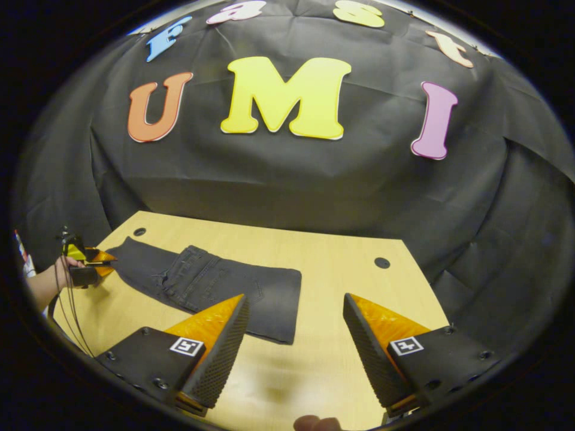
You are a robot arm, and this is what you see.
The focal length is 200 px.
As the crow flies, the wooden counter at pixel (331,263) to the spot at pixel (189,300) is 0.394 m.
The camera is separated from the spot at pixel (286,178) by 0.555 m.
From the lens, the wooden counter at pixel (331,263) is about 0.531 m away.
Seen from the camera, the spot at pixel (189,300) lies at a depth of 0.329 m.
